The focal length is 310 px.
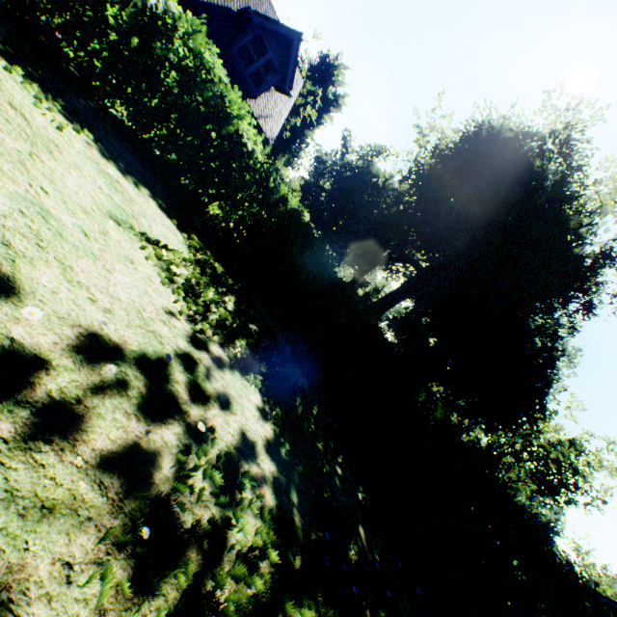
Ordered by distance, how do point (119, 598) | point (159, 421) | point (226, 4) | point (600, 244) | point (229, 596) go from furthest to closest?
point (600, 244) → point (226, 4) → point (159, 421) → point (229, 596) → point (119, 598)

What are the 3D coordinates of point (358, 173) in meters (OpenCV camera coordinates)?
(9.45, -25.77, 58.69)

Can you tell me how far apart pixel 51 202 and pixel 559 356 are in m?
44.8

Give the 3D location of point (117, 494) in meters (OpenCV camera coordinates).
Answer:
(-1.02, 0.99, 1.65)

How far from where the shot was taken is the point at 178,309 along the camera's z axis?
11.8 ft

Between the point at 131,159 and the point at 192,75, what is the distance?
209 centimetres

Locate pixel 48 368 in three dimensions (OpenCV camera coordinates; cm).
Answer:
(-149, 34, 176)

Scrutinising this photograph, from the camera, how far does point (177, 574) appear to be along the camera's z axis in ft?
5.37

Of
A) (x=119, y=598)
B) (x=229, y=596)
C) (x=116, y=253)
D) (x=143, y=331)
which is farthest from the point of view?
(x=116, y=253)

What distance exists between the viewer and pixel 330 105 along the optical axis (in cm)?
4881

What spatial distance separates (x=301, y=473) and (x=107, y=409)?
102 inches

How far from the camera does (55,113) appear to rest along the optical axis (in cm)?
390

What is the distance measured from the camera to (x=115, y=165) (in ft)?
15.3

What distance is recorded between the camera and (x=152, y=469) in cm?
194

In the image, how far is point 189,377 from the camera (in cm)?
293

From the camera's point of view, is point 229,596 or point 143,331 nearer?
point 229,596

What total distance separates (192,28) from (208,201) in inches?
118

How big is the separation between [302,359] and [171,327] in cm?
536

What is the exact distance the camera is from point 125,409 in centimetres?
204

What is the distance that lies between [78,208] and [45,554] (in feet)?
9.52

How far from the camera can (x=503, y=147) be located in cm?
2841

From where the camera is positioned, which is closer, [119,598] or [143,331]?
[119,598]

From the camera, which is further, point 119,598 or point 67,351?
point 67,351
